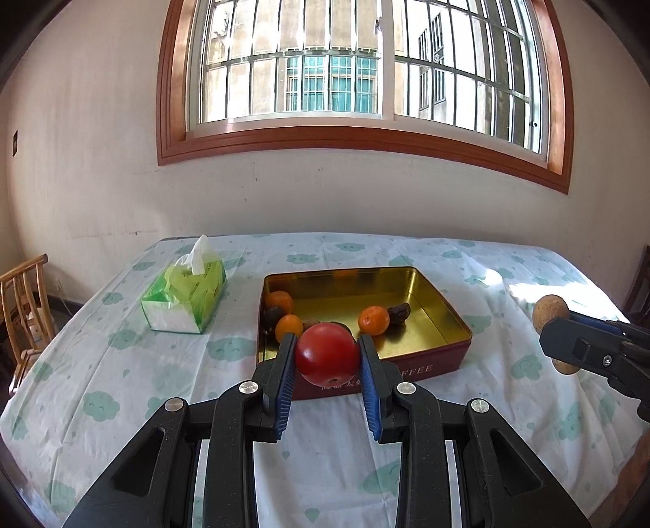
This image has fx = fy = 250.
What is the depth value of the point at (x=406, y=428)?
65 mm
The point at (x=517, y=412) and the point at (x=267, y=100): distance?
1072 mm
depth of the point at (x=278, y=462)
169 mm
